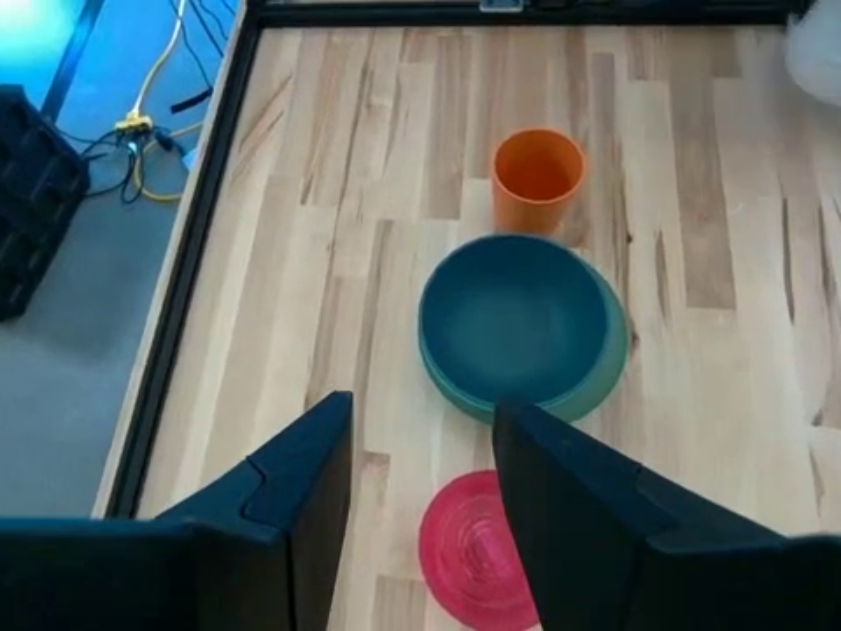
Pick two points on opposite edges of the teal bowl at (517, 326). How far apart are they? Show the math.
Real size ≈ 16.8 cm
Opposite edges: (417, 330), (626, 326)
Size in pixels = √((626 - 417)² + (330 - 326)²) = 209 px
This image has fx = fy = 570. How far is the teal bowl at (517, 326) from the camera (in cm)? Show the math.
Depth = focal length · real size / size in pixels = 570 · 16.8 / 209 = 45.8 cm
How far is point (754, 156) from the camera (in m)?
0.589
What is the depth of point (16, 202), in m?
1.457
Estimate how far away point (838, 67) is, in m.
0.555
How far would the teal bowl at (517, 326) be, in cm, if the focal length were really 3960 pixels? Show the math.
Depth = focal length · real size / size in pixels = 3960 · 16.8 / 209 = 318.3 cm
